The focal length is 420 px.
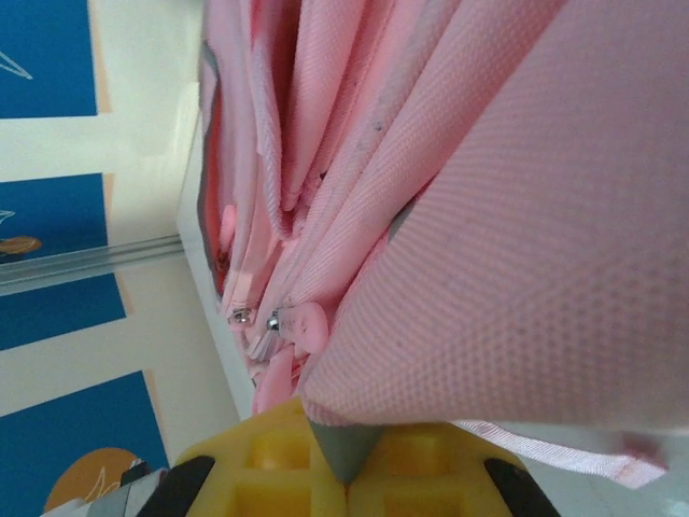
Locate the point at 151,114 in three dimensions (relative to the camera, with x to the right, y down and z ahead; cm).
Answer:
(-25.5, -19.1, 56.2)

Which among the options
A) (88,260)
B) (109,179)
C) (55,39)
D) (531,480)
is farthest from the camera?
(88,260)

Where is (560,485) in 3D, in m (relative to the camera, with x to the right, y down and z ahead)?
(0.117, 0.122, 0.223)

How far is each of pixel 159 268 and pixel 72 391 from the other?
0.913 feet

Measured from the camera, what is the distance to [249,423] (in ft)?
0.244

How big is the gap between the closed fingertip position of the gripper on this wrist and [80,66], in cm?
52.1

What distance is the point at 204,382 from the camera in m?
0.833

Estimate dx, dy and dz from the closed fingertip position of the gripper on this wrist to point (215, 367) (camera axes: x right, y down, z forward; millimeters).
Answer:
(-256, 191, 760)

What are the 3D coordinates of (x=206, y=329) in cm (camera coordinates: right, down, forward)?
(-28.2, 15.1, 87.9)

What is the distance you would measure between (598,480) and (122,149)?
64.9 cm

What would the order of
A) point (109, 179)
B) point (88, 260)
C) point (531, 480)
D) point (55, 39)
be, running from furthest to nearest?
point (88, 260), point (109, 179), point (55, 39), point (531, 480)

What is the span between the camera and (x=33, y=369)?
2.394 ft

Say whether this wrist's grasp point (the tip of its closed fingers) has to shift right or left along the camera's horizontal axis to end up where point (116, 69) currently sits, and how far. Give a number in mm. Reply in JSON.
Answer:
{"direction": "left", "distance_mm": 258}

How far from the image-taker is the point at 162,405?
787mm

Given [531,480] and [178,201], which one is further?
[178,201]

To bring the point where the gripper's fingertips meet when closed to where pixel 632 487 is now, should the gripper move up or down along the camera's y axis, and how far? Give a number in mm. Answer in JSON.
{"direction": "down", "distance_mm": 69}

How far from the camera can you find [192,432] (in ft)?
2.587

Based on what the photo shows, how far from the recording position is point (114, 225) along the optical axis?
77.6 cm

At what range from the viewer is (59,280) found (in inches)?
31.50

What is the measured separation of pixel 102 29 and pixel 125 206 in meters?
0.366

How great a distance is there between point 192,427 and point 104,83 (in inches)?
23.84

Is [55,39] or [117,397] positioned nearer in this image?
[55,39]

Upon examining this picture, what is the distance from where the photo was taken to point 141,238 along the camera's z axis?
865mm

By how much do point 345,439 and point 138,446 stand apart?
0.830 metres

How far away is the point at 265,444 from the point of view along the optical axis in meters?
0.071

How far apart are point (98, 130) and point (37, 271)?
388 mm
